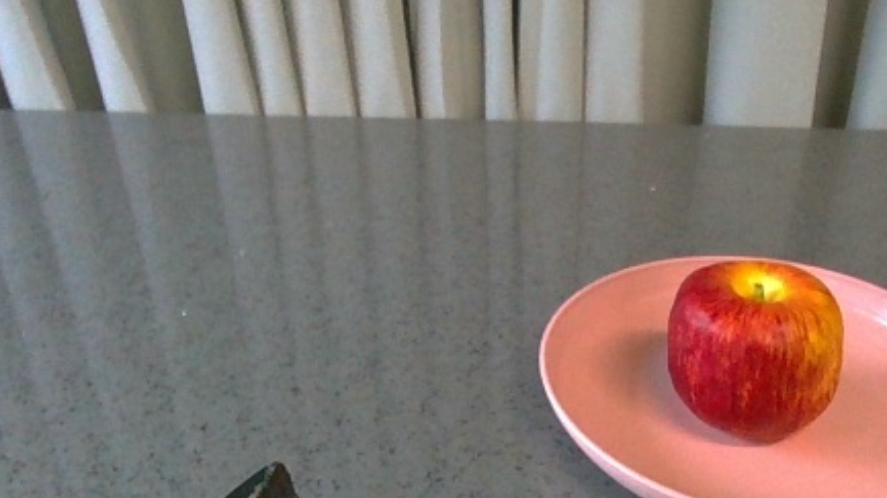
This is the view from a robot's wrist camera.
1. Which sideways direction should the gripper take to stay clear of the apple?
left
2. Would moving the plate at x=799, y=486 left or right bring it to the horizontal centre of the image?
left
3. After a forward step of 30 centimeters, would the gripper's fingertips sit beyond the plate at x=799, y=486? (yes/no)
yes
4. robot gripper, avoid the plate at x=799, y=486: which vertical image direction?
up
